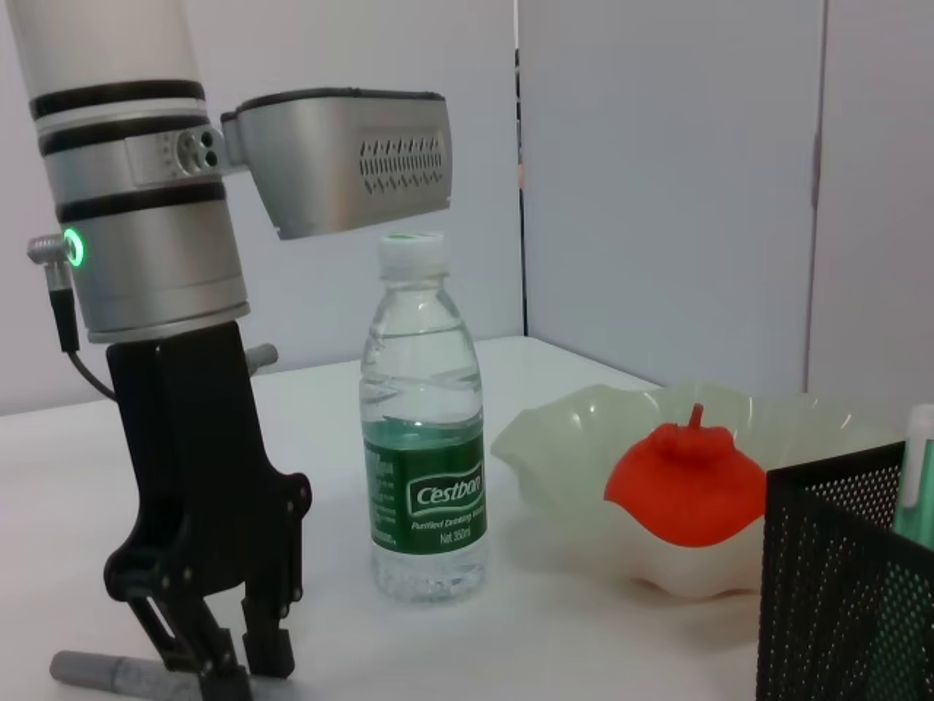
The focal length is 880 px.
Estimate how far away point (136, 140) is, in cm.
28.0
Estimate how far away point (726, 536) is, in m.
0.418
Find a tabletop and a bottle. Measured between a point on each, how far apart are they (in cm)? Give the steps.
Tabletop: pixel (88, 606), depth ≈ 44.6 cm
Bottle: pixel (423, 454), depth ≈ 41.0 cm
Gap in the image plane ≈ 18.7 cm
Depth gap = 44.6 − 41.0 = 3.6 cm
Distance = √(gap in the image plane² + depth gap²) = √(18.7² + 3.6²) = 19.0 cm
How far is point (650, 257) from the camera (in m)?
0.752
